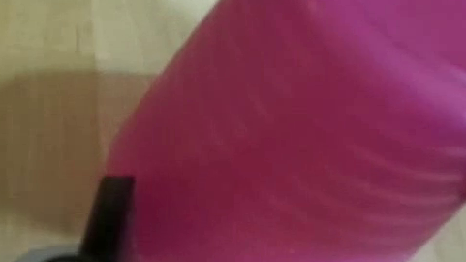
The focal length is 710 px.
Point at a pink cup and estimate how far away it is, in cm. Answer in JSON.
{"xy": [361, 81], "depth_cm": 11.3}
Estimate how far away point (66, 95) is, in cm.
18.7
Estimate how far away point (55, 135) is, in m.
0.180
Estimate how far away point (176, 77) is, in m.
0.149
